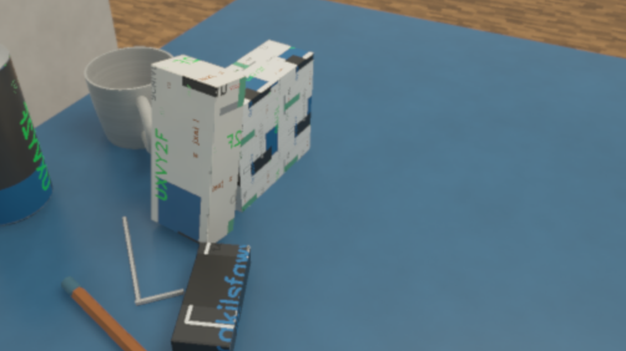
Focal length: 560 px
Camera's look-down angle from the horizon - 39 degrees
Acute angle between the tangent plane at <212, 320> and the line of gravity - 90 degrees
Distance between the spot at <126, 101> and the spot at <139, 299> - 17 cm
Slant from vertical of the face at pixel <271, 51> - 90 degrees
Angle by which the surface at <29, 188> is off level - 90 degrees
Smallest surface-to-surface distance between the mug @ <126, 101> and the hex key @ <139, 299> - 6 cm
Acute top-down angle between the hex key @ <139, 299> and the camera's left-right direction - 69 degrees
